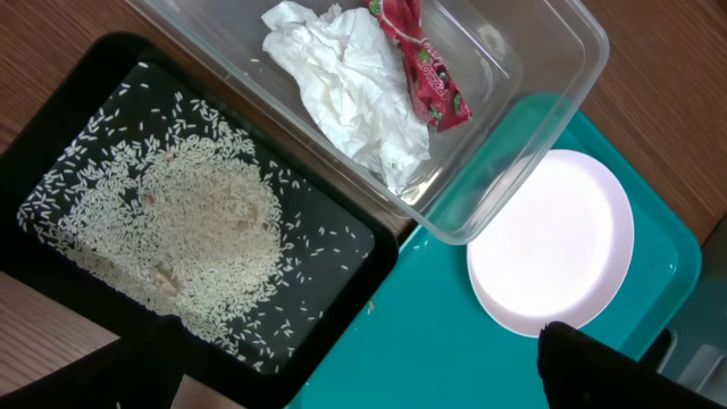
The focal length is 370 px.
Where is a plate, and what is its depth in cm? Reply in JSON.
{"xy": [549, 256], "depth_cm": 37.9}
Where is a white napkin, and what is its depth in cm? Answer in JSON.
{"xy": [334, 50], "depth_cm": 28.6}
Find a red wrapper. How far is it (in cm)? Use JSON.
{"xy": [440, 107], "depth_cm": 28.9}
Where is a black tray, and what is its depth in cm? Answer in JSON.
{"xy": [31, 261], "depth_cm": 28.5}
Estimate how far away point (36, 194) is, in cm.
28.3
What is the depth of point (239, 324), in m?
0.326
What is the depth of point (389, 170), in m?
0.308
